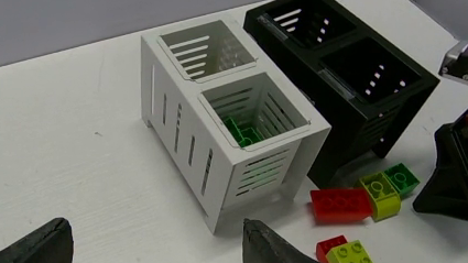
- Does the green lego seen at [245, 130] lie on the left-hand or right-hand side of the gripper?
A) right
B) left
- A) right
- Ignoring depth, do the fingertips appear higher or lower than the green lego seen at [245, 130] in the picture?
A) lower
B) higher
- A) lower
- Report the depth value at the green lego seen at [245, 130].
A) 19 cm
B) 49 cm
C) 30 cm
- B) 49 cm
